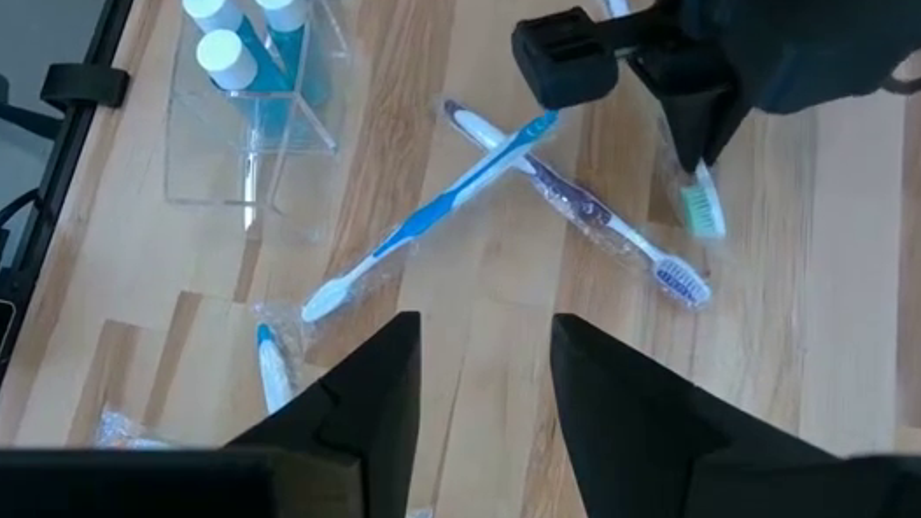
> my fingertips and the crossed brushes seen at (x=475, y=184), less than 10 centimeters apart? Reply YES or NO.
NO
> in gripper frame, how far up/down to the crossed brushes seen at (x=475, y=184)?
2.9 centimeters down
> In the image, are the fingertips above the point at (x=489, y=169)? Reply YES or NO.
NO
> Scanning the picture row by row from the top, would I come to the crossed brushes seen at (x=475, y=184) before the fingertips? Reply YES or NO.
YES
